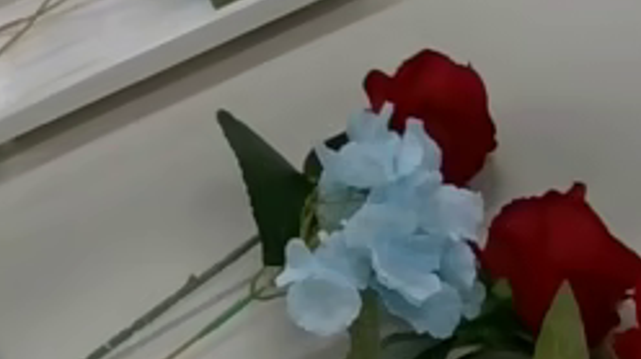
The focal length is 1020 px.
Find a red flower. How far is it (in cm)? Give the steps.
Location: (528, 246)
Endpoints: (514, 304), (611, 234)
Span in the image = sqrt((611 - 514)^2 + (304 - 234)^2) = 120 px
Real span ≈ 5.4 cm
Distance = focal length * real span / span in the image = 1020 * 5.4 / 120 = 45.9 cm
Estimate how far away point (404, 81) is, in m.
0.581
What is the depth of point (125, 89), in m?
0.791
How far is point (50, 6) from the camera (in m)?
0.906
